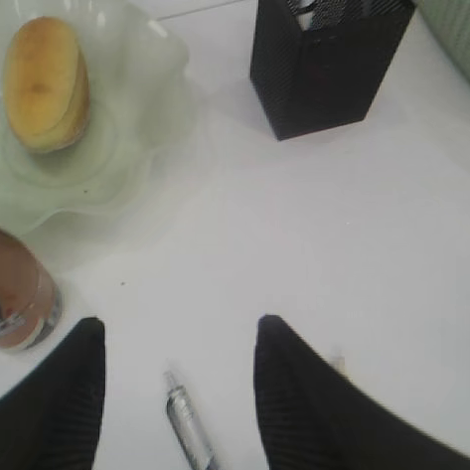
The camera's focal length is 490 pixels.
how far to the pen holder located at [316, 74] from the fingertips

25.3 centimetres.

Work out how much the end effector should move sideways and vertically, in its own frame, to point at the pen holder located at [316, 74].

Right: 9.0 centimetres and up: 4.8 centimetres.

